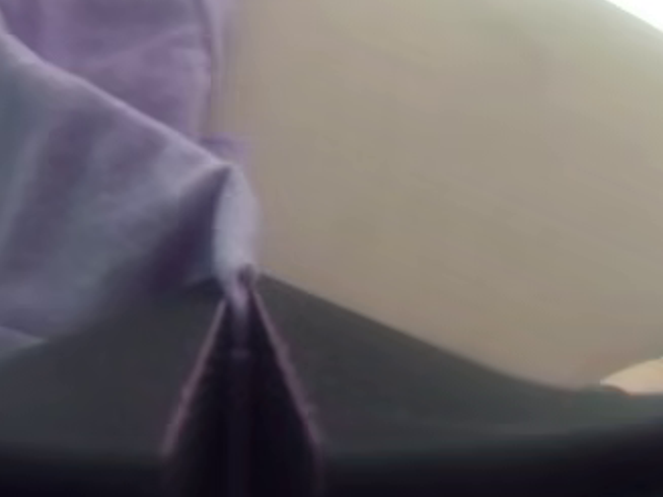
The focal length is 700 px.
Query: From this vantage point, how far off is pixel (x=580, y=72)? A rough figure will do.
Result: The depth is 222 millimetres.
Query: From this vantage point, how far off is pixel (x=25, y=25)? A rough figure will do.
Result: The depth is 164 millimetres.
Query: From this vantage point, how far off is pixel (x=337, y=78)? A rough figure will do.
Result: The depth is 200 millimetres.
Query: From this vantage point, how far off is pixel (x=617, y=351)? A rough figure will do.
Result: The depth is 191 millimetres.
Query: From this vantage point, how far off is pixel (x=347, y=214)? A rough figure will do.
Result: The depth is 187 millimetres.
